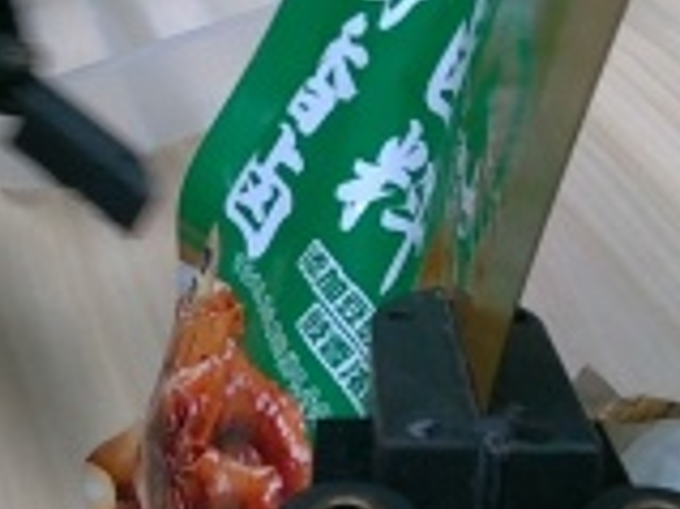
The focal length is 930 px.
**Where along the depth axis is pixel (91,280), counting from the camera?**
about 0.312 metres

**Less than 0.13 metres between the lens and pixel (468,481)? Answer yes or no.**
yes

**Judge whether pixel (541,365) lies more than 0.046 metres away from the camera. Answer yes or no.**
yes

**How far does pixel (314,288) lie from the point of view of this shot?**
about 0.164 metres

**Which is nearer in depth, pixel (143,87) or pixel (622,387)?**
pixel (622,387)

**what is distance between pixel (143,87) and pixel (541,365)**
about 0.251 metres

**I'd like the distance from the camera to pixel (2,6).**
about 0.232 metres

